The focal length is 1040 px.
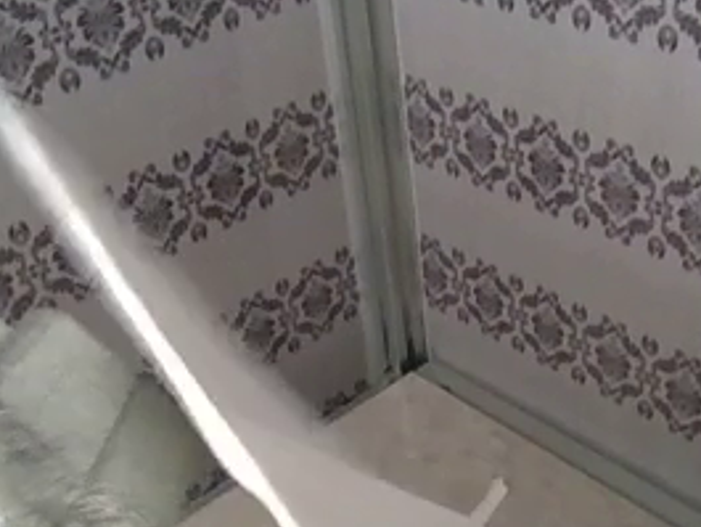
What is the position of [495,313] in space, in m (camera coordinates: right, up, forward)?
(0.113, -0.040, 0.803)

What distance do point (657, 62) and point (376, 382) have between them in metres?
0.41

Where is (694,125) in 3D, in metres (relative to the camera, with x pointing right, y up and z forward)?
(0.195, 0.077, 0.589)

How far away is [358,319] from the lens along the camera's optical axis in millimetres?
881

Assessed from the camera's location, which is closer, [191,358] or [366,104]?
[191,358]

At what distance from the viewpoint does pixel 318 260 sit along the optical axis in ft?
2.72

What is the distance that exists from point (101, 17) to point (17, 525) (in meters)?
0.59

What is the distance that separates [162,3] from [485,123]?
0.740 feet

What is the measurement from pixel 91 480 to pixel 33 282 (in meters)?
0.60

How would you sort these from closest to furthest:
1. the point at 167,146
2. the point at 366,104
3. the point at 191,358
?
the point at 191,358, the point at 167,146, the point at 366,104

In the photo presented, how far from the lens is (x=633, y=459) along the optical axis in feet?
2.44

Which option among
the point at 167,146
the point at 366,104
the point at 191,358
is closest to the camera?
the point at 191,358

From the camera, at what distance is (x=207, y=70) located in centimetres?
70.2

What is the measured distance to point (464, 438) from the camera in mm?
780

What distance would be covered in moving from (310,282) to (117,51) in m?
0.25

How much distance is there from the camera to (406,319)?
2.886ft

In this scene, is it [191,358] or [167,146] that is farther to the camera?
[167,146]

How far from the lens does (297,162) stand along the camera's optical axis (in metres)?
0.78

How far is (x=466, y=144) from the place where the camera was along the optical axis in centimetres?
74.9

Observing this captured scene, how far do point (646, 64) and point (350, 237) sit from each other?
309 millimetres

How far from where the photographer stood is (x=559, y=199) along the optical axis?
2.294ft

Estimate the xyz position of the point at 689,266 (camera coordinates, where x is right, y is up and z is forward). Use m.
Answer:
(0.208, -0.002, 0.634)
